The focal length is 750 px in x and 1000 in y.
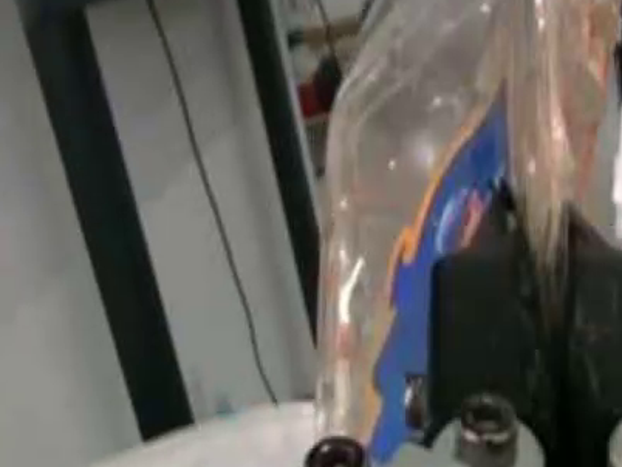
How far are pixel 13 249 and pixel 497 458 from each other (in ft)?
2.596

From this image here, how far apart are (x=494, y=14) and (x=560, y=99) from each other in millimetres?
26

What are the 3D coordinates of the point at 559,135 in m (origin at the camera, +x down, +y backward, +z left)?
(-0.013, -0.127, -0.044)

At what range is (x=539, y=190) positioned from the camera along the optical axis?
0.125m

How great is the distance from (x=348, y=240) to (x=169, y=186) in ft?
2.953

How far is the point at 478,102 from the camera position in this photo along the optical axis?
0.148 meters

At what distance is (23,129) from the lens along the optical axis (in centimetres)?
84.6

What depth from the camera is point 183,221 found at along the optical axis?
107.5cm

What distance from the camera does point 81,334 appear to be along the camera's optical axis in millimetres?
888

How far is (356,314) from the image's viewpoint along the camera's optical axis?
0.540ft

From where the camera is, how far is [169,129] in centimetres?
106.1

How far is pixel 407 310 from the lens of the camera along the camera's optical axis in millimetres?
151

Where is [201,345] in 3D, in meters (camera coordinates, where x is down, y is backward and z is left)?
(0.115, -1.085, 0.143)

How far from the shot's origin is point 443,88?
15.8 centimetres

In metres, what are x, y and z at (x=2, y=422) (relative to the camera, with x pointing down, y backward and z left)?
(0.133, -0.776, 0.282)
